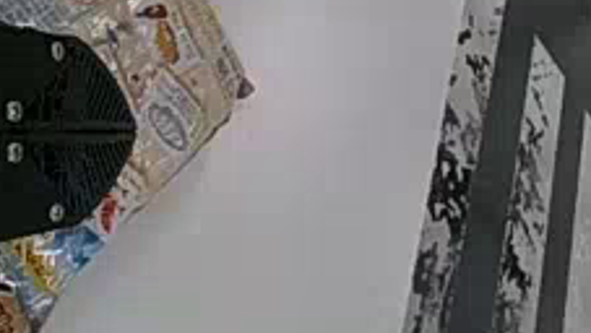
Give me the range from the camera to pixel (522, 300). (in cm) The depth is 239.6cm.
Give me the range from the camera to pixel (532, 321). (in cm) The depth is 245.9cm.
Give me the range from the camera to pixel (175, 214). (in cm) The depth is 32.9cm.
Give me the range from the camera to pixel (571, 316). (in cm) The depth is 279.1cm.
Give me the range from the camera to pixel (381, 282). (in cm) The depth is 46.2cm.
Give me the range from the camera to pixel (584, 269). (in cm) The depth is 294.3cm.
